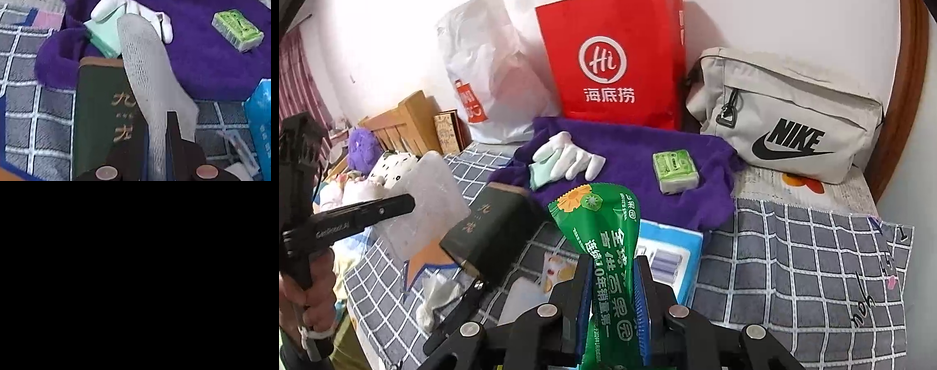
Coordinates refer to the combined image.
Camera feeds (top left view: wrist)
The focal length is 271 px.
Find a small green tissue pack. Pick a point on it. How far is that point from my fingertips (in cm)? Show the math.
Where the fingertips would meet: pixel (153, 121), depth ~ 13.1 cm
Small green tissue pack: pixel (239, 31), depth ~ 40.1 cm
Forward = object depth - fingertip depth = 40.1 - 13.1 = 27.0 cm
Right of the fingertips ~ 13.3 cm
Down from the fingertips ~ -6.4 cm
Total distance = sqrt(forward**2 + right**2 + down**2) = sqrt(27.0**2 + 13.3**2 + (-6.4)**2) = 30.8 cm
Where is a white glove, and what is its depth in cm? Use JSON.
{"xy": [123, 5], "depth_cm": 35.9}
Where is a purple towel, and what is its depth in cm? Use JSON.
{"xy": [202, 49], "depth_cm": 39.0}
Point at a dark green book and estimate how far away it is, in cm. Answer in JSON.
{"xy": [110, 111], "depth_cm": 21.7}
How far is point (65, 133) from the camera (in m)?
0.255
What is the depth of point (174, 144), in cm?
9.3
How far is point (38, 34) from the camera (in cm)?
33.0
